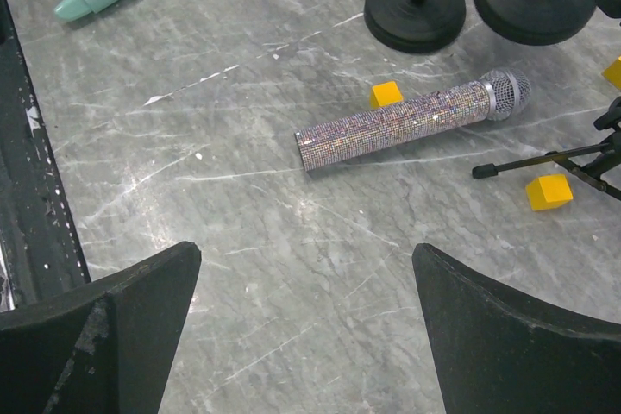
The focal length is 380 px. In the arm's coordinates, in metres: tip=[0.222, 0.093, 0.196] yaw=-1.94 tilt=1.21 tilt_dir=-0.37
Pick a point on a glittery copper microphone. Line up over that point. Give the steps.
Glittery copper microphone: pixel (492, 98)
Spot straight below the gripper: (314, 299)
Error right in the picture: about 0.168 m
Error up in the picture: about 0.179 m
Picture right, in the arm's axes = (cos(yaw), sin(yaw)) = (cos(-1.94), sin(-1.94)) = (-0.361, -0.933)
Picture up, in the arm's axes = (-sin(yaw), cos(yaw)) = (0.933, -0.361)
Move = error right * picture right + error up * picture up = 0.168 * (-0.361, -0.933) + 0.179 * (0.933, -0.361) = (0.106, -0.221) m
Goal = tip + move = (0.222, 0.093) + (0.106, -0.221) = (0.328, -0.128) m
Length of the move = sqrt(0.106^2 + (-0.221)^2) = 0.245 m
Lined up before moving (within 0.02 m)? 0.245 >= 0.02, so no
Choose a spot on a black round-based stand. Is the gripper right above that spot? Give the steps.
Black round-based stand: pixel (416, 26)
Spot straight below the gripper: (314, 299)
Error right in the picture: about 0.112 m
Error up in the picture: about 0.290 m
Picture right, in the arm's axes = (cos(yaw), sin(yaw)) = (cos(-1.94), sin(-1.94)) = (-0.361, -0.933)
Picture up, in the arm's axes = (-sin(yaw), cos(yaw)) = (0.933, -0.361)
Move = error right * picture right + error up * picture up = 0.112 * (-0.361, -0.933) + 0.290 * (0.933, -0.361) = (0.230, -0.209) m
Goal = tip + move = (0.222, 0.093) + (0.230, -0.209) = (0.452, -0.116) m
Length of the move = sqrt(0.230^2 + (-0.209)^2) = 0.311 m
Lined up (within 0.02 m)? 0.311 >= 0.02, so no
